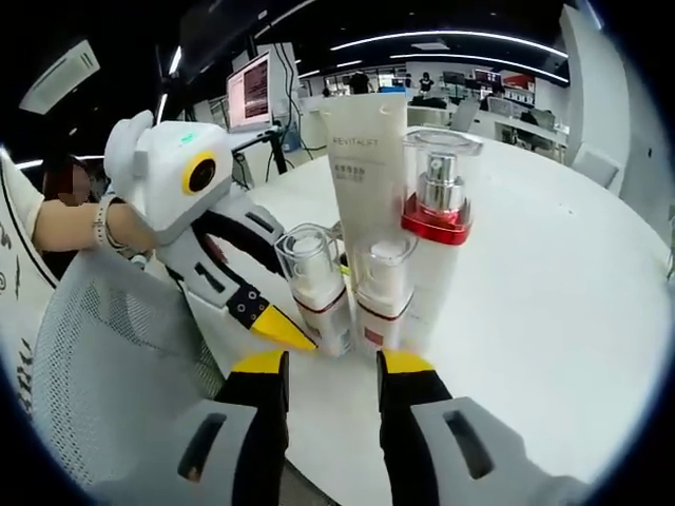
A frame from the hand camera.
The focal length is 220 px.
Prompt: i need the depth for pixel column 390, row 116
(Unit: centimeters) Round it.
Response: 9

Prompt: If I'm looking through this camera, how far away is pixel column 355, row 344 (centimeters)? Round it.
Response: 19

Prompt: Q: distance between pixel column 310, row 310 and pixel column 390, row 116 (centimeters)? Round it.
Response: 12

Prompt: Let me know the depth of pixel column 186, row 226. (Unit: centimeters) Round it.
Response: 13

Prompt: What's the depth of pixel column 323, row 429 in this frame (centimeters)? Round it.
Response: 13

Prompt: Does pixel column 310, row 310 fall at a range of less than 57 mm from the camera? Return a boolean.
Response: false

